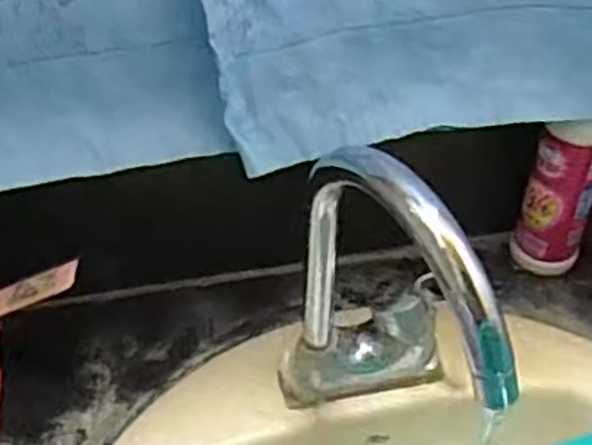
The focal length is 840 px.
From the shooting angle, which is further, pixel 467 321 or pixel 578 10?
pixel 578 10

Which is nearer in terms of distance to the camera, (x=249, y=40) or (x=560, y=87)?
(x=249, y=40)

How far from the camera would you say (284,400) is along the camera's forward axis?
67.0 centimetres

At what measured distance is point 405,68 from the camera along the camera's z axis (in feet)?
2.072

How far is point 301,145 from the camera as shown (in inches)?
24.60

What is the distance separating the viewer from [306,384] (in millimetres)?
658

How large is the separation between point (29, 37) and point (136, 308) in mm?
289

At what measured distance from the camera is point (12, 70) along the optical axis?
55.6cm

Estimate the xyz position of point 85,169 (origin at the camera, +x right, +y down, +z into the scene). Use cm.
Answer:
(-15.0, -3.8, 59.7)

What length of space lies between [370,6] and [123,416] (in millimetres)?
377

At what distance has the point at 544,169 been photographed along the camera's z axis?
2.354 ft

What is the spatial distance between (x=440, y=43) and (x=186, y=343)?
0.340 metres

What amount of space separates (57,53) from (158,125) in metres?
0.083

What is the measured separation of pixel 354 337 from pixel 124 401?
0.198 meters

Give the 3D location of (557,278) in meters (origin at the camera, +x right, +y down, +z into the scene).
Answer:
(0.251, 0.054, 0.802)

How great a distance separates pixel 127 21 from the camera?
55.8 centimetres

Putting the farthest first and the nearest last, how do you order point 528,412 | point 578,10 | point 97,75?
point 528,412, point 578,10, point 97,75

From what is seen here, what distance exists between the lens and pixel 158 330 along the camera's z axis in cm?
74.8

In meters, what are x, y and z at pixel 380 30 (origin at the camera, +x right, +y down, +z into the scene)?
(0.063, -0.142, 0.616)

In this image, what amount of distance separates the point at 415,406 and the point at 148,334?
0.242 metres

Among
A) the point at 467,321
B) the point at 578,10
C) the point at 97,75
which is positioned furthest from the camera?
the point at 578,10

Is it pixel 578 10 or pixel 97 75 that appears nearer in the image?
pixel 97 75

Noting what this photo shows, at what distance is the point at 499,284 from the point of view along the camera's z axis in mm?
808
